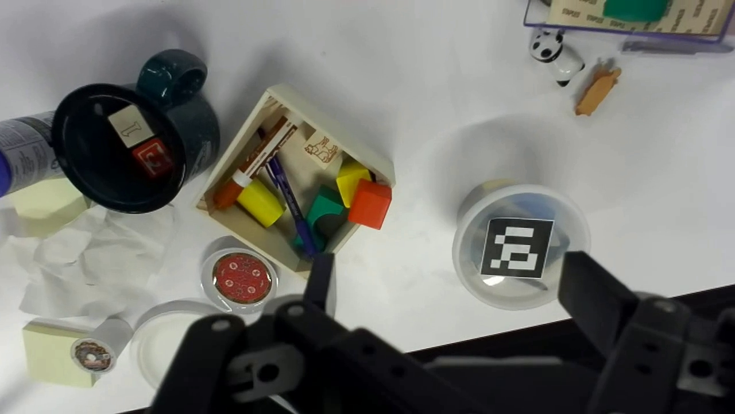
Suppose the camera sits at the origin with axes x right, y forward, z up. Where, in centimetres, is the yellow cylinder?
(-10.7, 41.4, 0.8)
